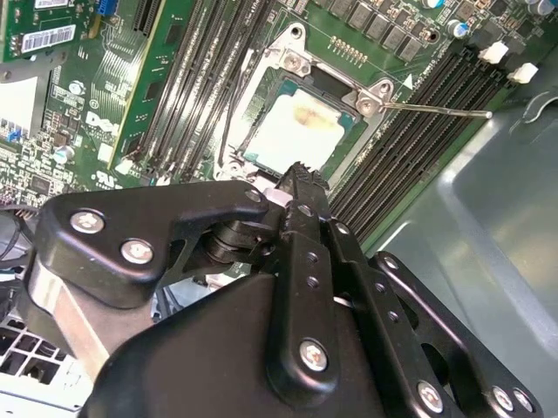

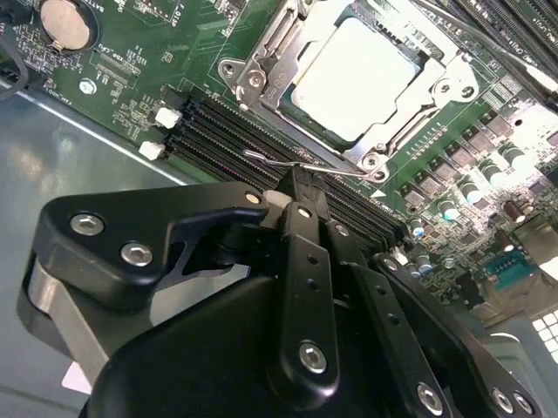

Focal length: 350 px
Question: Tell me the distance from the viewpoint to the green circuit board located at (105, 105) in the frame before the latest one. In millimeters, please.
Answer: Approx. 196 millimetres.

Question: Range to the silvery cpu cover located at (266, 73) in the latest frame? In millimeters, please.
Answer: Approx. 152 millimetres.

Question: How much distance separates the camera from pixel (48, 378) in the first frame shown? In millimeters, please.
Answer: Approx. 229 millimetres.

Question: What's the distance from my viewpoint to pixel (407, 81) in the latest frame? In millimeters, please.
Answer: Approx. 148 millimetres.

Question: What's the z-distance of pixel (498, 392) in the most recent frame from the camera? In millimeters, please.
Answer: Approx. 79 millimetres.

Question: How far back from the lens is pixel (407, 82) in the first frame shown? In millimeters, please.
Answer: Approx. 185 millimetres.

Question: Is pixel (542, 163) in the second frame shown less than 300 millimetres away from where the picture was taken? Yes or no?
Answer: Yes.

